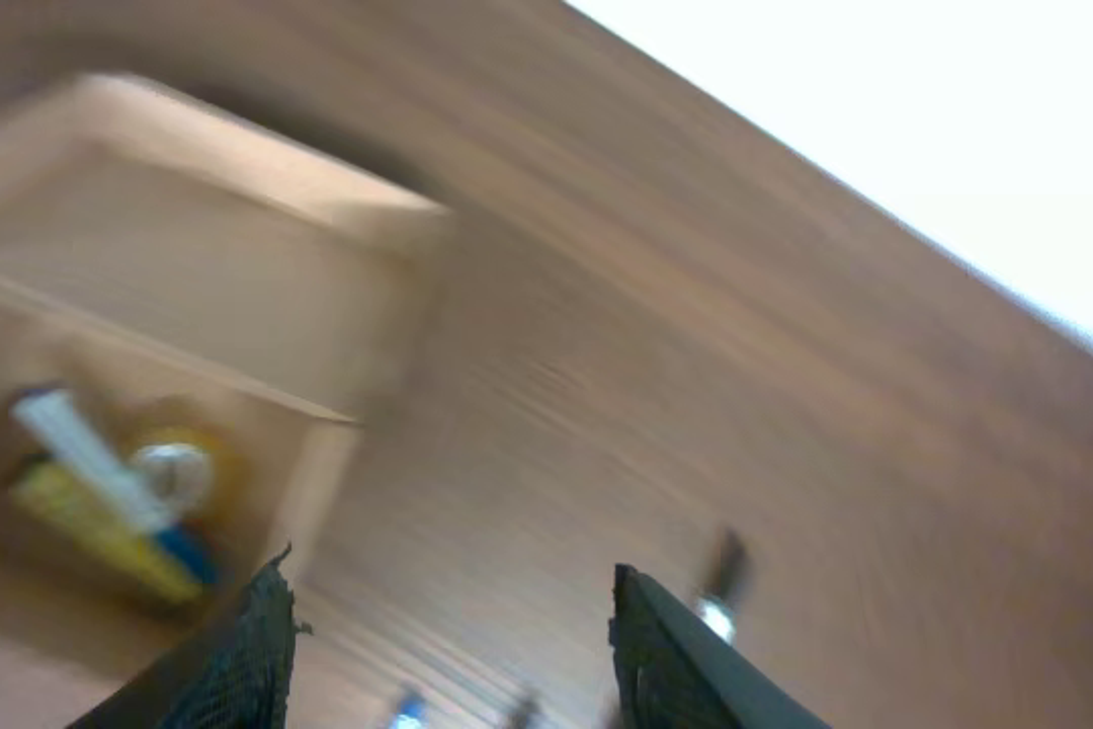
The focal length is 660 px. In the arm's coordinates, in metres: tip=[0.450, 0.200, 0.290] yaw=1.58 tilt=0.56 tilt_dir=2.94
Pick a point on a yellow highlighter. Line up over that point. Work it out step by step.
Yellow highlighter: pixel (49, 493)
Where the gripper would land: (390, 482)
Error right in the image ~ -0.189 m
Error up in the image ~ -0.006 m
Image right, in the arm's axes = (cos(yaw), sin(yaw)) = (cos(1.58), sin(1.58)) = (-0.009, 1.000)
Image up, in the arm's axes = (-sin(yaw), cos(yaw)) = (-1.000, -0.009)
Move = error right * image right + error up * image up = -0.189 * (-0.009, 1.000) + (-0.006) * (-1.000, -0.009) = (0.008, -0.189) m
Goal = tip + move = (0.450, 0.200) + (0.008, -0.189) = (0.458, 0.011) m
Length of the move = sqrt(0.008**2 + (-0.189)**2) = 0.189 m
Lined up before the move (within 0.02 m)? 0.189 >= 0.02, so no
